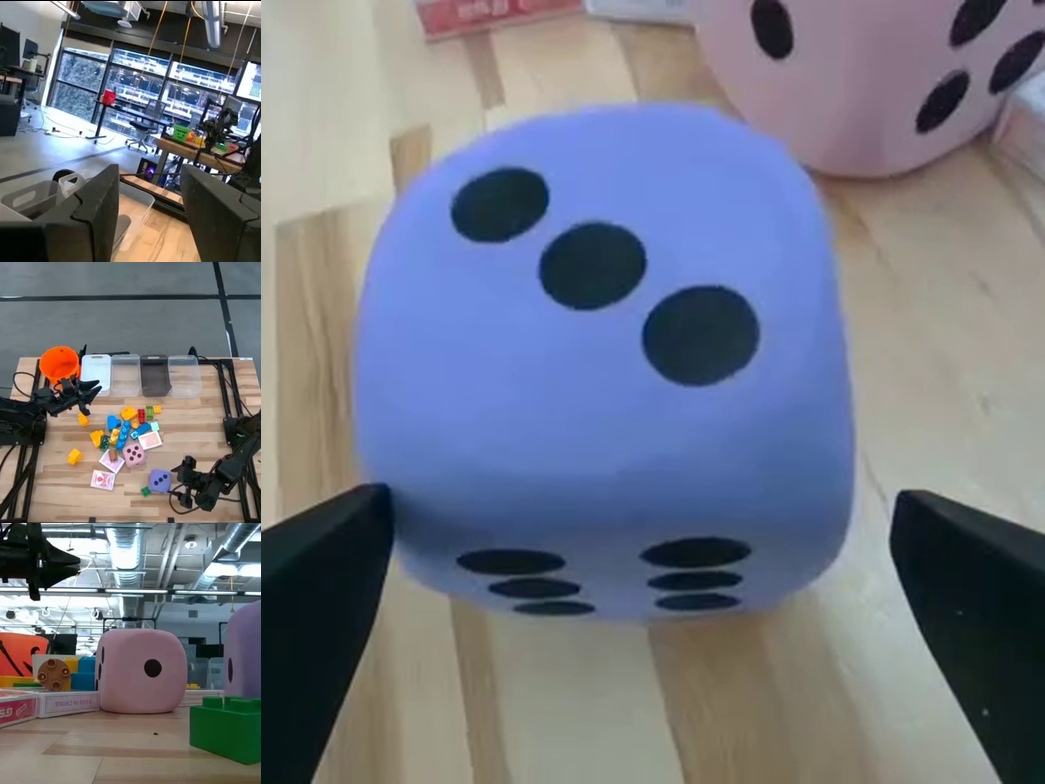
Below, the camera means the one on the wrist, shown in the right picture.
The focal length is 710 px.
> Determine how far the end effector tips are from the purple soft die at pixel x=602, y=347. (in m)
0.029 meters
